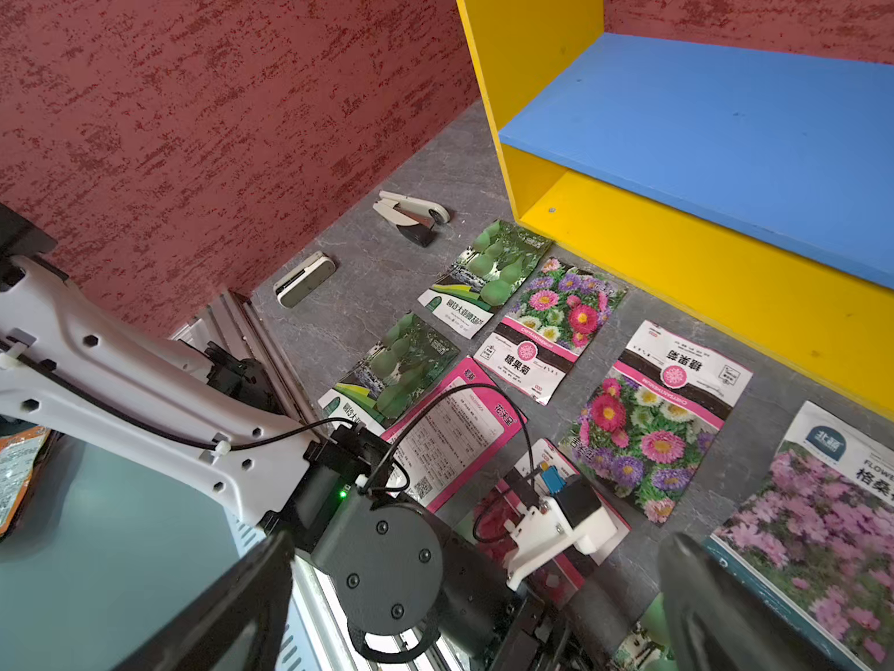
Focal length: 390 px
With the gripper as reference, the purple-flower bag near (x=838, y=538) sits to the right.
The straight-line distance between the gripper tips and the red seed bag near (x=495, y=520) is 32 cm.
Counting only the direction the gripper points, the purple-flower bag near (x=838, y=538) is ahead of the jaw tips by 14 cm.
